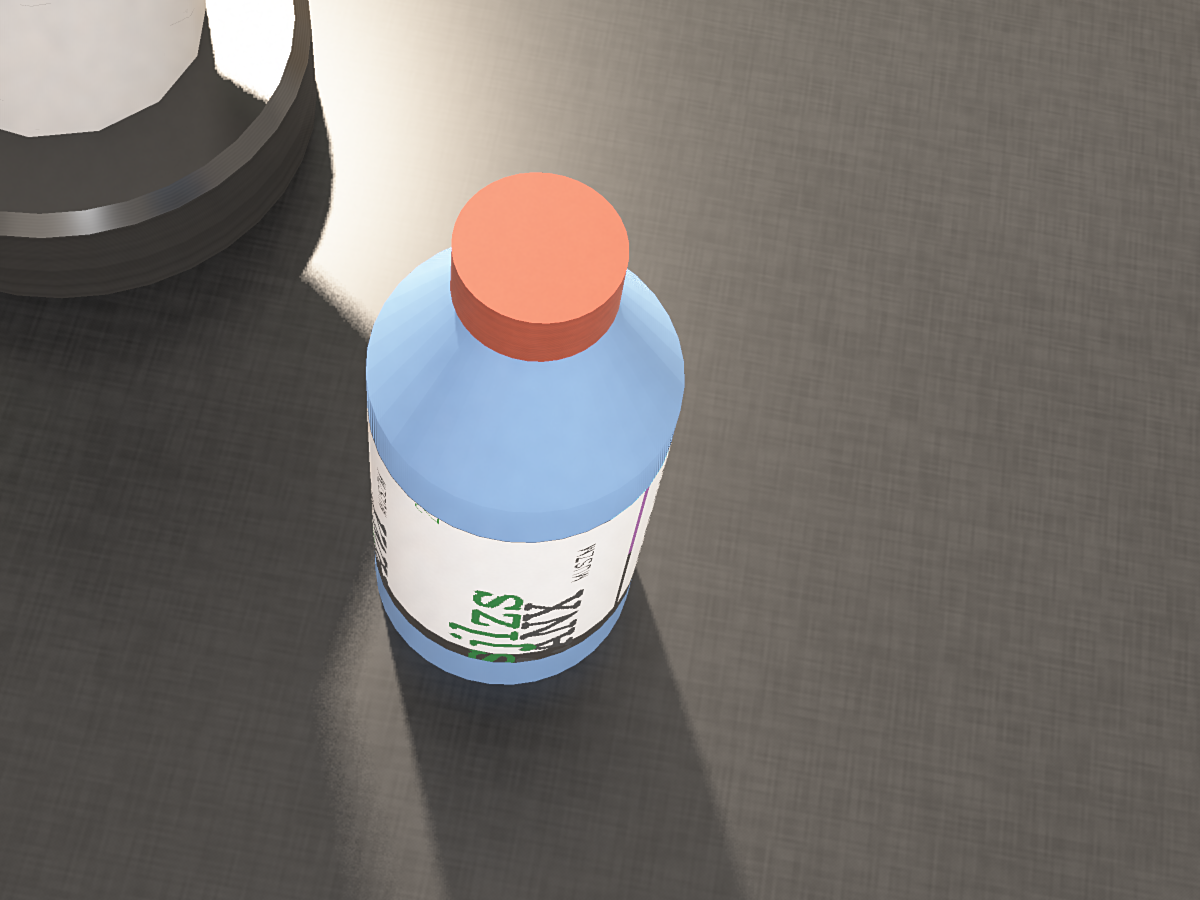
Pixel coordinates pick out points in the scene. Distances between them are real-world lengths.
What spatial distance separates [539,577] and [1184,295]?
21.8 cm

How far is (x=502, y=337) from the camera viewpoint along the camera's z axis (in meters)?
0.30

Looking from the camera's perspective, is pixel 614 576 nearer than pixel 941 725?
Yes

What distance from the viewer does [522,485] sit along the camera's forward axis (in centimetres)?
32.2

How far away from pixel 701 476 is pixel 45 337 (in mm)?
164

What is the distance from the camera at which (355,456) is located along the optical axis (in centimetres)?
43.3

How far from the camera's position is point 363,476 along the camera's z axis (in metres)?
0.43

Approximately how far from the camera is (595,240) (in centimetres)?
30.3

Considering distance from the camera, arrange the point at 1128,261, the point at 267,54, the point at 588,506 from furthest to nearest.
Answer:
1. the point at 1128,261
2. the point at 267,54
3. the point at 588,506

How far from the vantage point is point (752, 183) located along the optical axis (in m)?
0.48

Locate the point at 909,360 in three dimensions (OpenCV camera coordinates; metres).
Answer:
(0.079, -0.023, 0.460)

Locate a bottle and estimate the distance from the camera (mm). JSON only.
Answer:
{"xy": [518, 432], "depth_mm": 317}

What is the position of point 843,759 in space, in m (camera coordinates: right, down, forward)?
(0.056, 0.071, 0.411)

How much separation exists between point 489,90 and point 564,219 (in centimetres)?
19.2

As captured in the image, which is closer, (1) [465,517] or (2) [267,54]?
(1) [465,517]

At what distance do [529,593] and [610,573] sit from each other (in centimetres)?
2.0

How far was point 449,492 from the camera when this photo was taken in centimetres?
32.6

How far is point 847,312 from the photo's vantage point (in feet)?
1.52
